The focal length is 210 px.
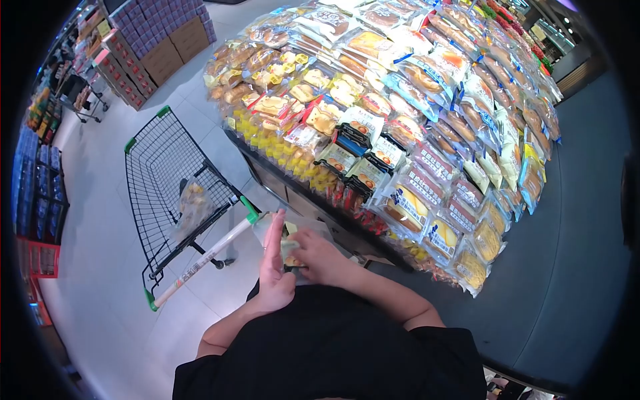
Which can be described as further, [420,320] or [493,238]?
[493,238]

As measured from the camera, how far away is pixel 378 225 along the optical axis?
55.9 cm

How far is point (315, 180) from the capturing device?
57.1 cm

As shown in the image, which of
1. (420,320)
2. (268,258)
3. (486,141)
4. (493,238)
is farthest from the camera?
(493,238)

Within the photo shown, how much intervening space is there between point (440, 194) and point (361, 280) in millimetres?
277

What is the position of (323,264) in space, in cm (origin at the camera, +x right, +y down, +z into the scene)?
(-0.4, 12.0, 35.8)

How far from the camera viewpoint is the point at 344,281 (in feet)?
1.156

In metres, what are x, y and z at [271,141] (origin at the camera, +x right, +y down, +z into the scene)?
(-0.145, -0.150, 0.512)

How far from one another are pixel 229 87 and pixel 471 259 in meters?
0.823

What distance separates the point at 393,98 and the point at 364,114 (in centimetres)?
11.1

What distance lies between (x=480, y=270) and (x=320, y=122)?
59.8cm

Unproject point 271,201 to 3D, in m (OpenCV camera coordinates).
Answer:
(-0.387, 0.020, 1.425)

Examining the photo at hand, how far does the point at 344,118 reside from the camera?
46.1 cm

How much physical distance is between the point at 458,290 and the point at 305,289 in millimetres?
493

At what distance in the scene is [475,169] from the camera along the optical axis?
45.7 cm

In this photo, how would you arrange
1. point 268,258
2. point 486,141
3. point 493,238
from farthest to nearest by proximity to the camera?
point 493,238, point 486,141, point 268,258

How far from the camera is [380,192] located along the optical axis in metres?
0.442

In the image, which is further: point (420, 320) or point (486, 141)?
point (486, 141)

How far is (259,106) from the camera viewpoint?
428 millimetres

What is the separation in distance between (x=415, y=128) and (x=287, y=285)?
43.0cm

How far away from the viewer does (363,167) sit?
19.19 inches

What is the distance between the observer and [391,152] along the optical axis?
1.604 feet

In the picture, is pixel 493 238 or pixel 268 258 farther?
pixel 493 238
